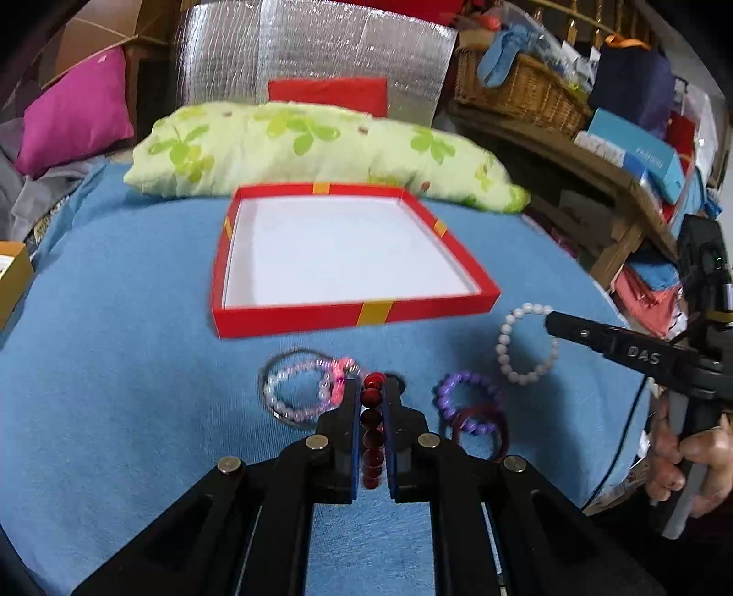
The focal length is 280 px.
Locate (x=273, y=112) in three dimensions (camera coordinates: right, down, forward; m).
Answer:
(-0.164, -0.359, 0.383)

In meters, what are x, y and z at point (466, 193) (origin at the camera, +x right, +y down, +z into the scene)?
(0.194, -0.235, 0.485)

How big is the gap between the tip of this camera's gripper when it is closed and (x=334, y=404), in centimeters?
5.9

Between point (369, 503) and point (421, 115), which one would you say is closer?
point (369, 503)

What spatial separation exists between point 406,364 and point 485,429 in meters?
0.08

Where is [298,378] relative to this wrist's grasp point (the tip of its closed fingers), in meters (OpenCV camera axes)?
(-0.048, 0.011, 0.063)

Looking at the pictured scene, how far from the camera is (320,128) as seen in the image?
375mm

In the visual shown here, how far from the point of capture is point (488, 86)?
0.51 meters

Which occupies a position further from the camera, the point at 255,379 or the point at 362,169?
the point at 362,169

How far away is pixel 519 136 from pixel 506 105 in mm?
99

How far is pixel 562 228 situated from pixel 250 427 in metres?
0.95

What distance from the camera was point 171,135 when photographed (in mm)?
317

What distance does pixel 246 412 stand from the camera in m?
0.17

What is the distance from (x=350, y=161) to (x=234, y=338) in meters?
0.34

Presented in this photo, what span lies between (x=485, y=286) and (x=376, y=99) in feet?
2.84

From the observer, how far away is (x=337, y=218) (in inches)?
14.26

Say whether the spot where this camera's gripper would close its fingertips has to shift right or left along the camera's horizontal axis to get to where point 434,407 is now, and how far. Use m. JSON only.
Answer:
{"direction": "right", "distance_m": 0.050}

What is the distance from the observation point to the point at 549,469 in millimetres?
169

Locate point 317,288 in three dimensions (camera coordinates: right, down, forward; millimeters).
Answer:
(-46, -24, 257)

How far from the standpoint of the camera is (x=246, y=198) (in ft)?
1.19

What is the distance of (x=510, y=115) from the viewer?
573 mm

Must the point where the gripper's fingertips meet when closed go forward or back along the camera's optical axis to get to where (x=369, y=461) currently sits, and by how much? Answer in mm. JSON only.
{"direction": "back", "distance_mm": 22}

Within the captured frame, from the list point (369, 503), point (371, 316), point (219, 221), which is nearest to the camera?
point (369, 503)

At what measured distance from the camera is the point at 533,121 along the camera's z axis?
552 millimetres

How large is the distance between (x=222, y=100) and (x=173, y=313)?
95.5 cm

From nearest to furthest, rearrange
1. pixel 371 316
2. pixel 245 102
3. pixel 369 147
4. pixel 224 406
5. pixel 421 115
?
pixel 224 406 < pixel 371 316 < pixel 369 147 < pixel 245 102 < pixel 421 115

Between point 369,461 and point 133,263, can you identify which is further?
point 133,263
